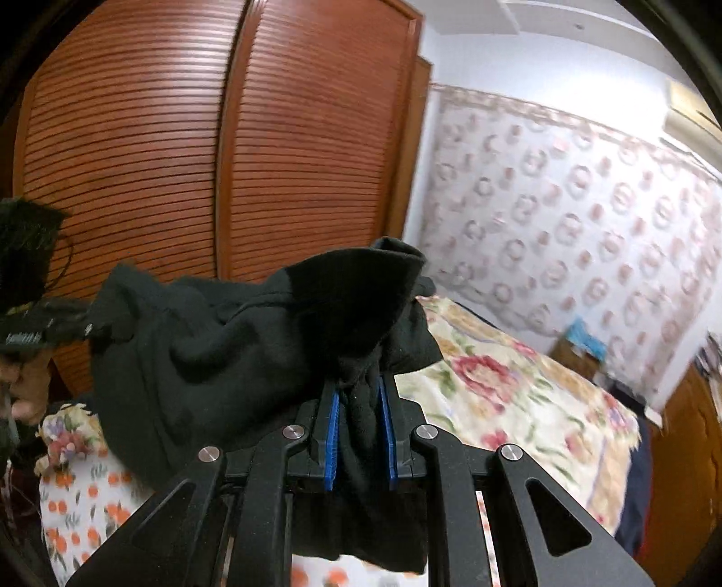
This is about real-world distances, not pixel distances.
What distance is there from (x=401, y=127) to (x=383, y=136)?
0.334 feet

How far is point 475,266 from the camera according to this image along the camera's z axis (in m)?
1.775

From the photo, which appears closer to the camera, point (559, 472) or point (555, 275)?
point (559, 472)

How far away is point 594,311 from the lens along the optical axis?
126.4 centimetres

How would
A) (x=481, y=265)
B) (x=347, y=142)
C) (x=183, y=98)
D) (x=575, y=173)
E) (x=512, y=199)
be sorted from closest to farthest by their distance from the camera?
(x=183, y=98) < (x=347, y=142) < (x=575, y=173) < (x=512, y=199) < (x=481, y=265)

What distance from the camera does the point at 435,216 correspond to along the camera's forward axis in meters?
1.875

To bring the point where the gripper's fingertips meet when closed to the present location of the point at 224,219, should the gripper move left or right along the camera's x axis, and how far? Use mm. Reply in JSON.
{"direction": "left", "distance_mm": 373}

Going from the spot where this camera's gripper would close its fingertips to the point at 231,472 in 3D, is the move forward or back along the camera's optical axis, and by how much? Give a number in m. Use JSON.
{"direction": "back", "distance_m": 0.071}

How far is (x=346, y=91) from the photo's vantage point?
0.717 m

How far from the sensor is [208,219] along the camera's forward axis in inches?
26.15

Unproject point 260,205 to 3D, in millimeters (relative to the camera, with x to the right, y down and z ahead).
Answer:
(-286, -297, 735)

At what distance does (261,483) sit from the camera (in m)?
0.053

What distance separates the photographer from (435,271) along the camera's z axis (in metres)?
2.004

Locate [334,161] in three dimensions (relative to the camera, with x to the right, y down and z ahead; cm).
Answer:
(-8.6, -48.7, 83.8)

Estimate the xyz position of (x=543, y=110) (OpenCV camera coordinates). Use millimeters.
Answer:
(1111, -1201, 1101)

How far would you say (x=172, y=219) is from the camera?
1.931ft

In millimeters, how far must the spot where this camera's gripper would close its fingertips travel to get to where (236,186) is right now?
720

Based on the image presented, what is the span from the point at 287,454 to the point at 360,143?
1.021m

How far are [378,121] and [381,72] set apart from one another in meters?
0.205

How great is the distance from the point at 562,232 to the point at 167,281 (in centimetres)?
189.6

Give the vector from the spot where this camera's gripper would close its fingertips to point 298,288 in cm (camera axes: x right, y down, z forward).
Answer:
(-3.0, -4.6, 0.0)

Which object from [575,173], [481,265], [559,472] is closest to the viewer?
[559,472]

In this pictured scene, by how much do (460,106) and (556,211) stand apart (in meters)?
0.946

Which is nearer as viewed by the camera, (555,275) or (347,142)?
(347,142)

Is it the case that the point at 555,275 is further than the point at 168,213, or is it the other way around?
the point at 555,275

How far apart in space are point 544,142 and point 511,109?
11.84 inches

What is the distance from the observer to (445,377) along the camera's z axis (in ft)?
2.800
